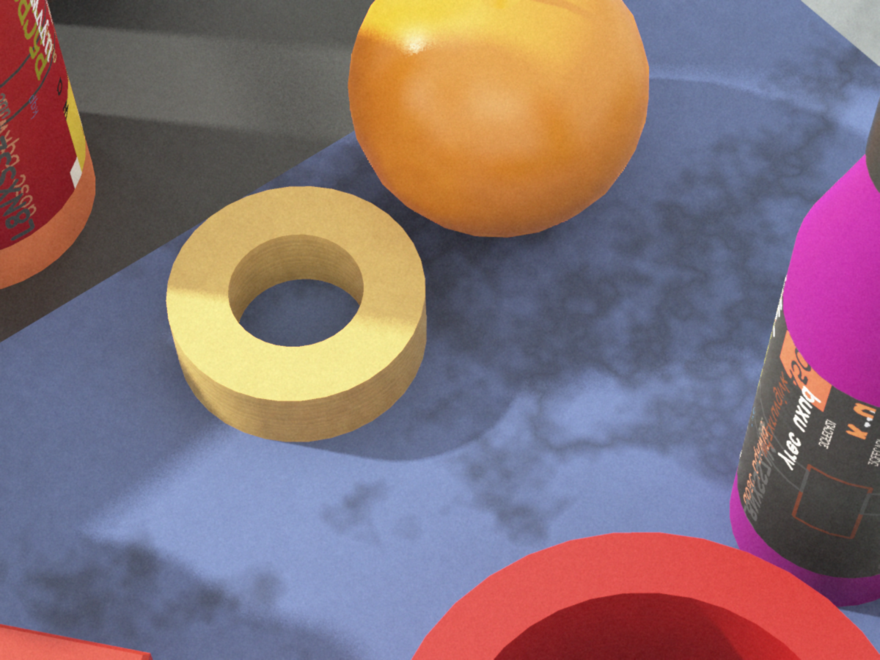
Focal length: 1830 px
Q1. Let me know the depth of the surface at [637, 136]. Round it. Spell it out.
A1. forty-four centimetres

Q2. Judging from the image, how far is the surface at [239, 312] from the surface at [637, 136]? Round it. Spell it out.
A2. eleven centimetres

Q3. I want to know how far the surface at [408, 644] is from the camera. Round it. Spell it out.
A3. forty centimetres

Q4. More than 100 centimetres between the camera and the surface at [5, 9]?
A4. no

